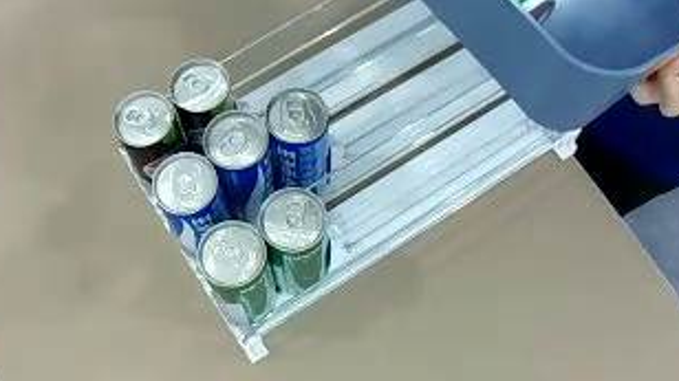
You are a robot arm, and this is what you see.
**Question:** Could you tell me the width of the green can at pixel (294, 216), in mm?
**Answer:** approximately 44 millimeters

